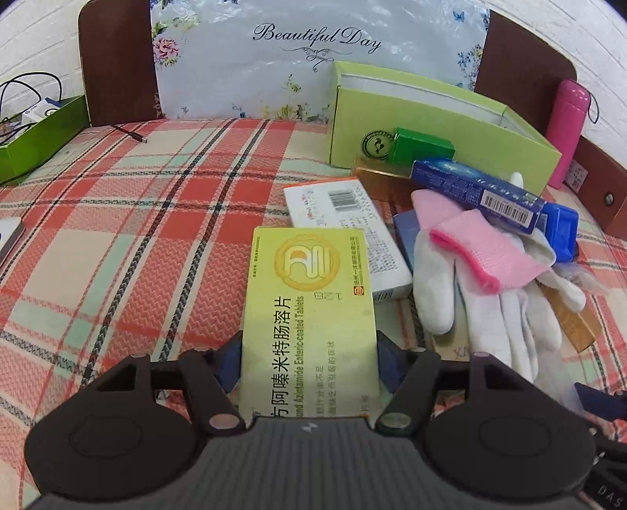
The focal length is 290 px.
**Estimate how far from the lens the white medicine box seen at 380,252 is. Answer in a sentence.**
The z-distance from the camera to the white medicine box seen at 380,252 is 19.2 cm.

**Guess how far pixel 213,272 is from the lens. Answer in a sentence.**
In camera coordinates, pixel 213,272 has a depth of 19.4 cm.

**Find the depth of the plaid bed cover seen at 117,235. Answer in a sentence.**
The plaid bed cover seen at 117,235 is at a depth of 20.8 cm.

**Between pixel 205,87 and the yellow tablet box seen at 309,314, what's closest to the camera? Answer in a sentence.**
In the depth comparison of pixel 205,87 and the yellow tablet box seen at 309,314, the closer one is the yellow tablet box seen at 309,314.

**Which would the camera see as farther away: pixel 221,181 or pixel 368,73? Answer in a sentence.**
Ranking pixel 221,181 and pixel 368,73 by depth, the farther comes out as pixel 368,73.

